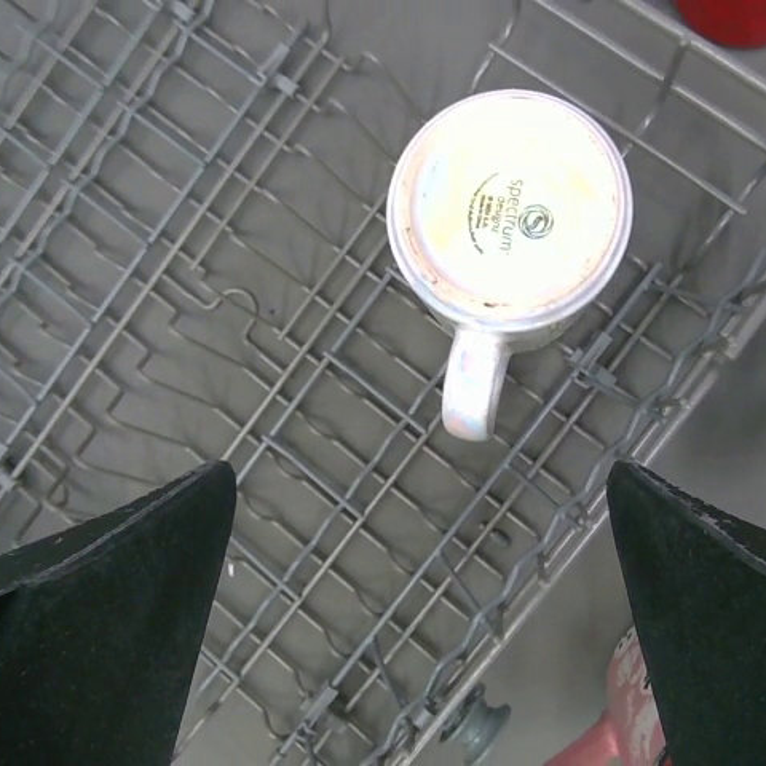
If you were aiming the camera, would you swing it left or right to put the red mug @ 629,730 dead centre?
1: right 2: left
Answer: 1: right
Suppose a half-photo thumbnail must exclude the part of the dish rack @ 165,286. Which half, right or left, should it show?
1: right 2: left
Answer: 1: right
